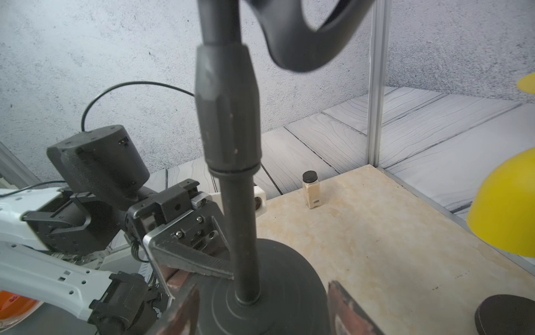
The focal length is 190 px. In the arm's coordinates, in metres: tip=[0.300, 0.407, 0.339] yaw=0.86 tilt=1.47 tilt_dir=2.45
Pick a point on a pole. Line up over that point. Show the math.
Pole: pixel (240, 217)
Spot straight below the gripper: (279, 323)
Gap right in the image ~ -0.005 m
Gap up in the image ~ 0.015 m
Image right, in the arm's axes = (cos(yaw), sin(yaw)) = (cos(0.86), sin(0.86)) = (0.652, 0.758)
Image up, in the arm's axes = (-sin(yaw), cos(yaw)) = (-0.758, 0.652)
Move = gap right * image right + gap up * image up = -0.005 * (0.652, 0.758) + 0.015 * (-0.758, 0.652) = (-0.015, 0.006) m
Target = tip + move = (0.300, 0.407) + (-0.015, 0.006) = (0.285, 0.413) m
Length of the move = sqrt((-0.015)**2 + 0.006**2) = 0.016 m
Lined up before the move (within 0.02 m)? 0.016 < 0.02, so yes
